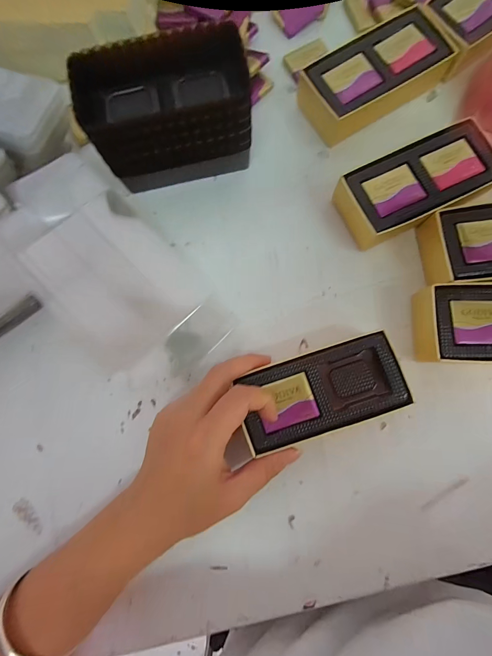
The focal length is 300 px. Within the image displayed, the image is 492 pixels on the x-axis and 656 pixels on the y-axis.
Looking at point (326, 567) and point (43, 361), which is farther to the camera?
point (43, 361)

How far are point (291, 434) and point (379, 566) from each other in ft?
0.39

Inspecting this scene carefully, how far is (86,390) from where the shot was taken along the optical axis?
243mm

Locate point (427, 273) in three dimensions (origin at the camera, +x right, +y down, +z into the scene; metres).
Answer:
(0.145, -0.043, 0.242)

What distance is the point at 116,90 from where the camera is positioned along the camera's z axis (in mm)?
211

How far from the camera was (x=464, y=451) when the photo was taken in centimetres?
22.8

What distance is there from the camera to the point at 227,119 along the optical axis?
207 mm

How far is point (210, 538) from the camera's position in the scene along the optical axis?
0.737 feet

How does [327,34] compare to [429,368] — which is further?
[327,34]

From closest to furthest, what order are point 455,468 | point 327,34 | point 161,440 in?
1. point 161,440
2. point 455,468
3. point 327,34

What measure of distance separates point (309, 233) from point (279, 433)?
0.538 ft

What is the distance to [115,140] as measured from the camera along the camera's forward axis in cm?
20.9

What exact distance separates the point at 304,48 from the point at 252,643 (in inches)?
19.42

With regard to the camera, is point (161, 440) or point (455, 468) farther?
point (455, 468)

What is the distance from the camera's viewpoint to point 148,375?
243 mm

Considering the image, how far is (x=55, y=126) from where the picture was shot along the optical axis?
0.785 ft

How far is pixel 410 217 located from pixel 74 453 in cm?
31.8

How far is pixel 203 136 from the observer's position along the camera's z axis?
218mm

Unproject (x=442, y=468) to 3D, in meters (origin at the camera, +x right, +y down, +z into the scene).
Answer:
(0.146, 0.105, 0.226)

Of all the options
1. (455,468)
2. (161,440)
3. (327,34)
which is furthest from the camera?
(327,34)

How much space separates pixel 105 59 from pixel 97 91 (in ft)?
0.06

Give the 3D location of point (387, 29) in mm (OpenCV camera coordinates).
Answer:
(118, -248, 252)

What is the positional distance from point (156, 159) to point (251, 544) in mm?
295
